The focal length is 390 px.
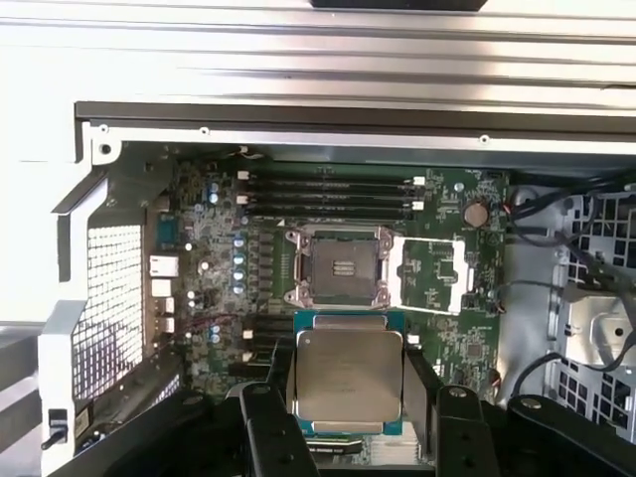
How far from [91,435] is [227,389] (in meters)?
0.14

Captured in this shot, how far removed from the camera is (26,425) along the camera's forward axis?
35.4cm

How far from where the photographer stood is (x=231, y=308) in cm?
35.3

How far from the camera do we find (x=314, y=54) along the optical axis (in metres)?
0.19

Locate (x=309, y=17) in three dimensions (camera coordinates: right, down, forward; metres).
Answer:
(-0.004, -0.106, 0.183)

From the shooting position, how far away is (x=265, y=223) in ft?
1.14

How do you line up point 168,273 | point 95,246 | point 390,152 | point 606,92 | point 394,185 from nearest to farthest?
1. point 606,92
2. point 95,246
3. point 390,152
4. point 168,273
5. point 394,185

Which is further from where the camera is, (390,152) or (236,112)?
(390,152)

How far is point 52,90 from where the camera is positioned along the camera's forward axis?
191 mm

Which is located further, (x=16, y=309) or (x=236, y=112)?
(x=16, y=309)

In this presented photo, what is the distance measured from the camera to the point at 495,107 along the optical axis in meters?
0.19

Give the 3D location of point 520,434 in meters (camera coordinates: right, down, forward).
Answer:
(0.056, 0.054, 0.109)

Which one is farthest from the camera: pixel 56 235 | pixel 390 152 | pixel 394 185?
pixel 394 185

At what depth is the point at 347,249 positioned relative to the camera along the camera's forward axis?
0.35 metres

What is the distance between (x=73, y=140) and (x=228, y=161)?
158 mm

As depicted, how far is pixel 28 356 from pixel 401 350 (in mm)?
382

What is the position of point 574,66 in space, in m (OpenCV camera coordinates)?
(0.121, -0.084, 0.184)

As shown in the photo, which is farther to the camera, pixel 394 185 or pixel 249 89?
pixel 394 185

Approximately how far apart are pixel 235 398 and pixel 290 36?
16.0 centimetres

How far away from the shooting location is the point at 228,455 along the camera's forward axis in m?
0.10

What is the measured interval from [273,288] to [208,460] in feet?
0.83

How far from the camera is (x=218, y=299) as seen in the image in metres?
0.35

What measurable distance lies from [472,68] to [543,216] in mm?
234
